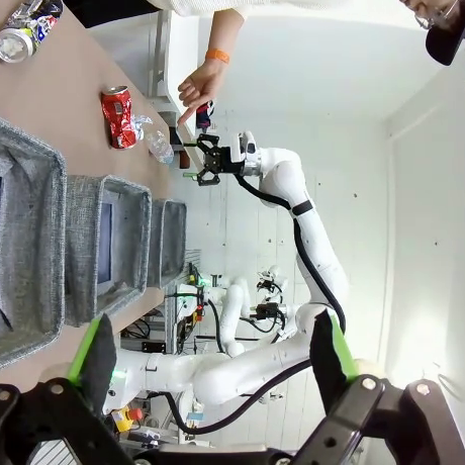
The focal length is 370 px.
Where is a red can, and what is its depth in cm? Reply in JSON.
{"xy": [115, 98], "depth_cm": 67.1}
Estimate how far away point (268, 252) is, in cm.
339.8
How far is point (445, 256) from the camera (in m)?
2.189
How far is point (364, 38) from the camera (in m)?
1.957
